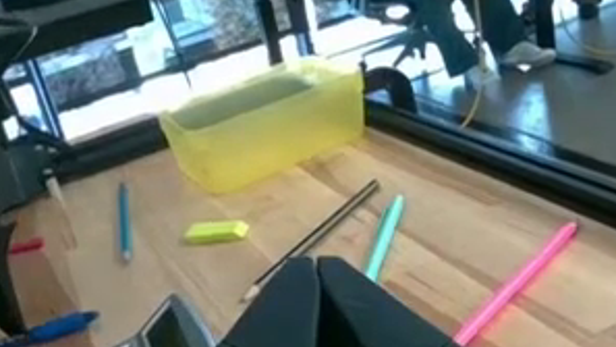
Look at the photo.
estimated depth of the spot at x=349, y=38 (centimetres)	372.3
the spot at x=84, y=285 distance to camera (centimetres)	50.8
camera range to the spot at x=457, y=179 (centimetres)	54.4
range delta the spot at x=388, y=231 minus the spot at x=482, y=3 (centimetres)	-291.8
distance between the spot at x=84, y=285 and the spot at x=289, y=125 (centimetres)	23.3
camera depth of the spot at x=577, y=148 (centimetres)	254.2
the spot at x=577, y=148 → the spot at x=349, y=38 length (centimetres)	154.9
